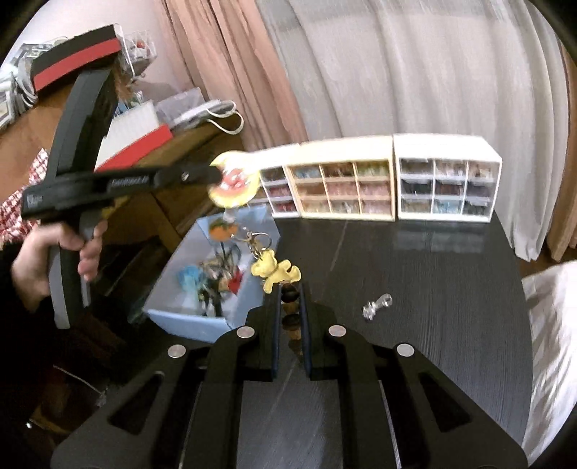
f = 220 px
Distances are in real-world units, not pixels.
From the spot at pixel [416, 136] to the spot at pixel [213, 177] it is 33.6 cm.
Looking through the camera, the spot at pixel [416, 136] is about 31.2 cm away.
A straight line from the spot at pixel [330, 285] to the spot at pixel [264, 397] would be 17.0 cm long.
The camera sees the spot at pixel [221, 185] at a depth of 20.1 cm.
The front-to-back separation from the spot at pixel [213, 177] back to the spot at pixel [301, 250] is 17.3 cm.
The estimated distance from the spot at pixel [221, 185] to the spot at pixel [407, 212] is 29.9 cm.
